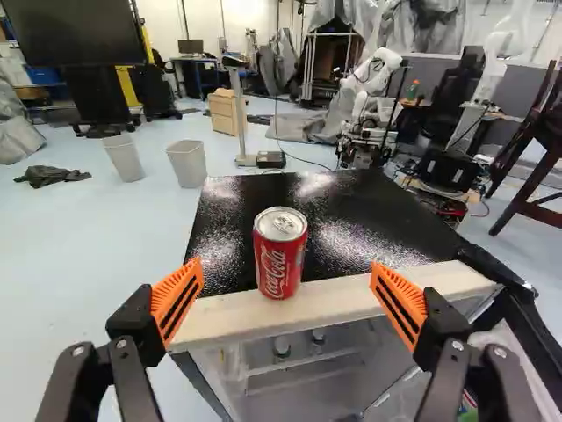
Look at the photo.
The object referred to as the red can is roughly 11.2cm long.
Measured across, the red can comes to 5.1cm.
The depth at the red can is 21.2cm.
